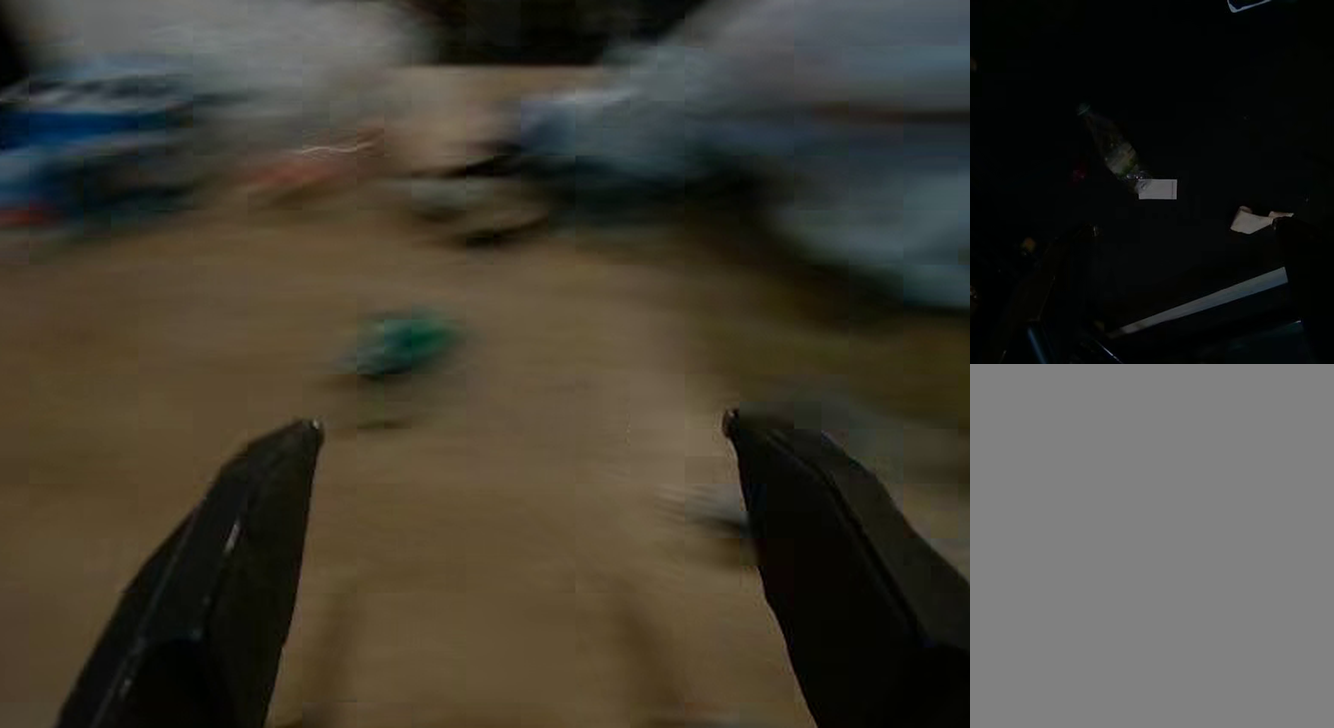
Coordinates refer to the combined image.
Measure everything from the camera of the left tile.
Operator: Length of the straight line joining the spot at pixel (751,495) and the spot at pixel (114,695) (millimeters)? Digits only.
Robot: 82
Operator: Length of the straight line joining the spot at pixel (937,574) and the spot at pixel (790,434) (millimeters)? Digits only.
Robot: 26
Operator: Length of the straight line joining the spot at pixel (185,542) and the spot at pixel (798,513) (millimeters)? Digits only.
Robot: 71
Operator: What is the depth value of the spot at pixel (937,574) (millimeters)? Digits only.
Robot: 71
